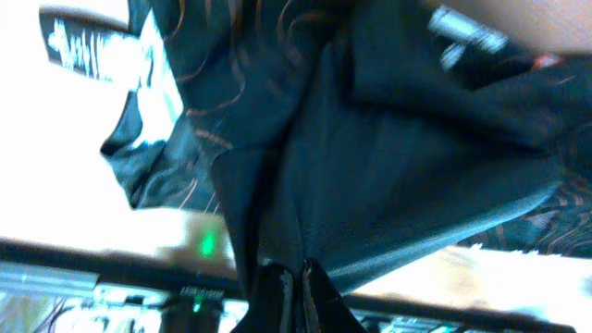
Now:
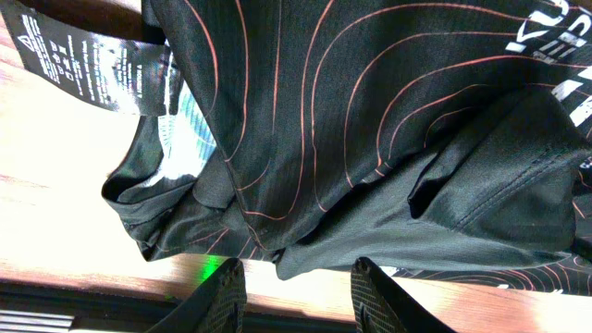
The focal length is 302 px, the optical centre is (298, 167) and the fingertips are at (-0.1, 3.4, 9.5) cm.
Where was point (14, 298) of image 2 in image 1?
[47, 259]
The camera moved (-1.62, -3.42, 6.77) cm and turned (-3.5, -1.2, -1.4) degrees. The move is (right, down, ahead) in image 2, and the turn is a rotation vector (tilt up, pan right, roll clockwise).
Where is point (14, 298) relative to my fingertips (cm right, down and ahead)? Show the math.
In image 1: (47, 259)
Lens distortion: small
Without the rotation = (47, 259) rotated by (3.5, 1.2, 1.4) degrees = (59, 232)
Disparity in y = 232 - 298 = -66 px
Pixels from centre = 232 - 167 = 65 px
Depth = (focal length * move down - pixels from centre * move ahead) / disparity = (302 * (-3.42) - 65 * 6.77) / (-66) = (-1032.84 - 440.05) / (-66) = -1472.89 / (-66) = 22.3 cm
Right of the camera: about -21.2 cm
Down from the camera: about 9.8 cm
From the fingertips = (right, down, depth) - fingertips = (-21.2, 9.8, 22.3) - (-0.1, 3.4, 9.5) = (-21.1, 6.4, 12.8) cm
Would the fingertips close on that exact spot? no
